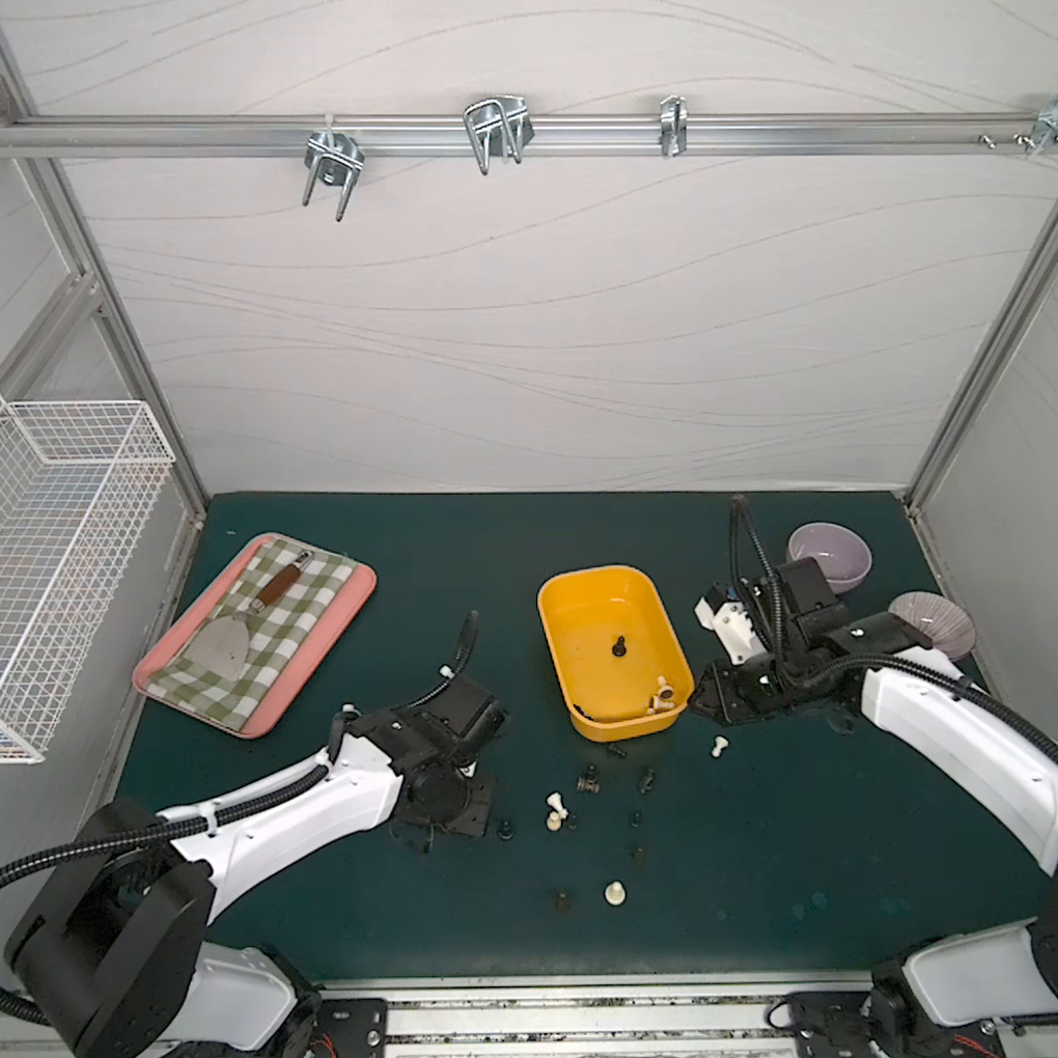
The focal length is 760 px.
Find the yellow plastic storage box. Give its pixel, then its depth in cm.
(622, 667), 104.2 cm
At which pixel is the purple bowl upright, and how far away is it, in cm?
(841, 558), 112.0 cm
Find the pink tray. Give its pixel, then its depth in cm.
(356, 592), 110.9 cm
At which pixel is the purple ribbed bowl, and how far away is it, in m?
(946, 627), 1.045 m
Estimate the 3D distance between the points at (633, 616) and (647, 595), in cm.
5.1
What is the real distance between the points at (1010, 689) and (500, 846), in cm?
75.5
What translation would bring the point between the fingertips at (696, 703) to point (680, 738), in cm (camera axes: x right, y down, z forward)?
0.3, 6.2, 10.3
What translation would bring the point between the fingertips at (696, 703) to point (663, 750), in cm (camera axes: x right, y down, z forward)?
-2.1, 7.6, 9.7
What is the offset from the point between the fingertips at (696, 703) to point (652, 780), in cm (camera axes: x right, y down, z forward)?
-3.9, 10.5, 6.4
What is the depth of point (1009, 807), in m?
0.497
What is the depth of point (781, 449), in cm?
120.5
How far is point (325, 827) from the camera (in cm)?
53.9
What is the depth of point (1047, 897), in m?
0.461
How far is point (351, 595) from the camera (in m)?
1.102
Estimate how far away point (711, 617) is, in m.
0.810
